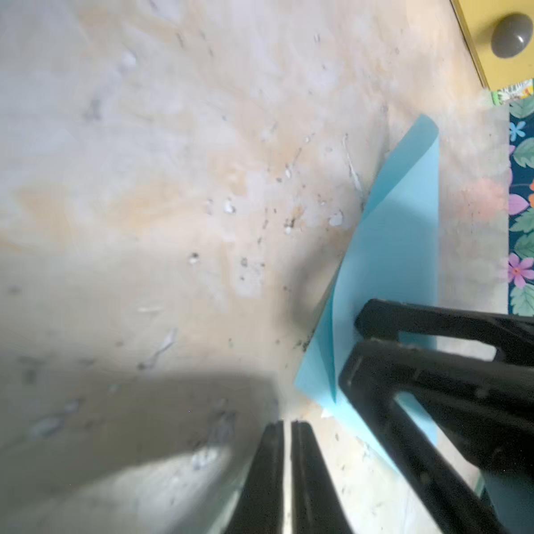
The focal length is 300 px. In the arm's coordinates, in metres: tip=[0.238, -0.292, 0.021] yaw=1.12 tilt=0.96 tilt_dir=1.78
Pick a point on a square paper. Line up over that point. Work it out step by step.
Square paper: at (396, 231)
Spot straight below the gripper: (293, 436)
Gap right in the picture ≈ 0.067 m
Gap up in the picture ≈ 0.069 m
Picture right, in the arm's axes = (cos(yaw), sin(yaw)) = (cos(1.12), sin(1.12)) = (0.436, 0.900)
Picture up, in the arm's axes = (-sin(yaw), cos(yaw)) = (-0.900, 0.436)
Move = gap right × picture right + gap up × picture up = 0.067 × (0.436, 0.900) + 0.069 × (-0.900, 0.436) = (-0.033, 0.090) m
Target = tip + move = (0.238, -0.292) + (-0.033, 0.090) = (0.205, -0.202) m
Length of the move = √((-0.033)² + 0.090²) = 0.096 m
Lined up before the move (within 0.02 m)? 0.096 ≥ 0.02, so no
